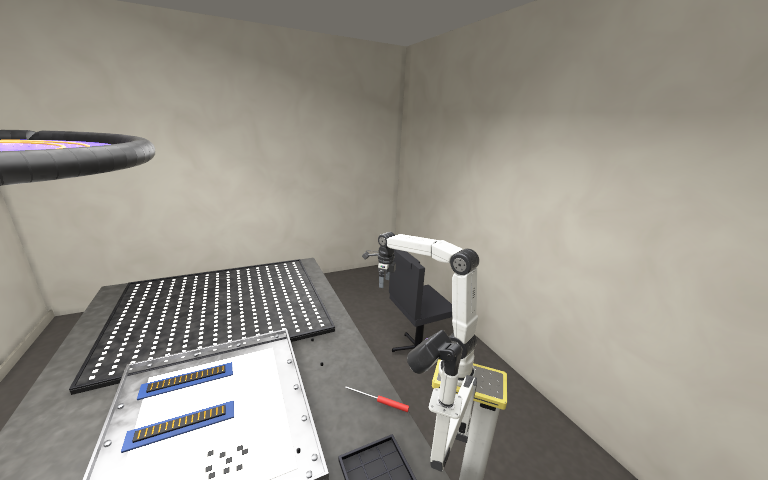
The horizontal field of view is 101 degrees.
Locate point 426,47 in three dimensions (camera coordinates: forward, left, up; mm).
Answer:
(3251, -438, 1982)

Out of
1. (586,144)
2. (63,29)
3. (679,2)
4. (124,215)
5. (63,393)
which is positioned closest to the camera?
(63,393)

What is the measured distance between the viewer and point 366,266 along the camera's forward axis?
14.356ft

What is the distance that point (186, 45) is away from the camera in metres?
2.776

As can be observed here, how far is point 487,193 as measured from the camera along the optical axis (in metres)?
2.704

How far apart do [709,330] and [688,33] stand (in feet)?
4.532

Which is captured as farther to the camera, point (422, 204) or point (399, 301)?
point (422, 204)

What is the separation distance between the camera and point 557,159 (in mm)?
2091

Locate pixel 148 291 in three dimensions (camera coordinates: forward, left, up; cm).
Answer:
(210.0, 156.6, -34.2)

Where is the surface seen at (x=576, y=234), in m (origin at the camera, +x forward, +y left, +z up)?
(2.031, -1.238, 0.035)

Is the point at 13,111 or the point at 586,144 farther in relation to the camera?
the point at 13,111

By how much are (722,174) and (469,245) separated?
5.812 feet

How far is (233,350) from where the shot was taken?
5.259 ft

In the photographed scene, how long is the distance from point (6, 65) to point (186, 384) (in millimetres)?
2947

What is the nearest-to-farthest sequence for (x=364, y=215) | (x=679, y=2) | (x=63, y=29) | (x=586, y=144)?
(x=679, y=2) < (x=586, y=144) < (x=63, y=29) < (x=364, y=215)

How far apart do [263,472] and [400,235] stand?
3.107 ft

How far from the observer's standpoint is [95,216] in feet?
9.556

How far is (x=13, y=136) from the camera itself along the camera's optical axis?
116.2cm

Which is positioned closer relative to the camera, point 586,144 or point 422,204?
point 586,144

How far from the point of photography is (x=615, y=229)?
5.964 feet

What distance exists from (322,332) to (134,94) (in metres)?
2.716

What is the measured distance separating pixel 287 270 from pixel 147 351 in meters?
1.033

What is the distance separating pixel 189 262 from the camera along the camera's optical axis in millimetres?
3389
